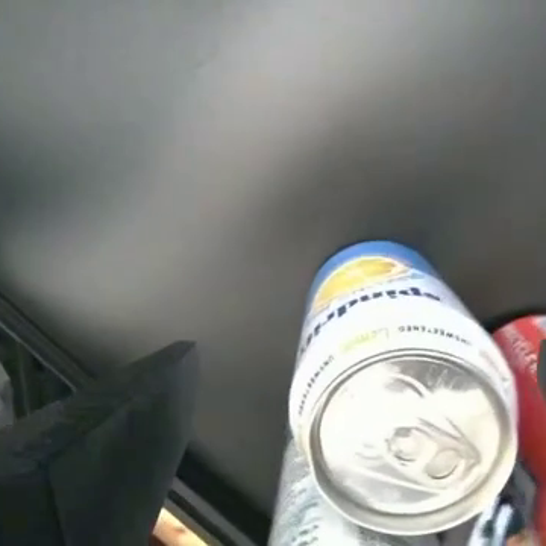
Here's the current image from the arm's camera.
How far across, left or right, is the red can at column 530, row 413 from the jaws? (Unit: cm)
right: 6.3
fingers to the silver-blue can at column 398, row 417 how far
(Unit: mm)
23
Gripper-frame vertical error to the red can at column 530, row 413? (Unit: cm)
down: 4.9
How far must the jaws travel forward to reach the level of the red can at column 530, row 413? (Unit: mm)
51
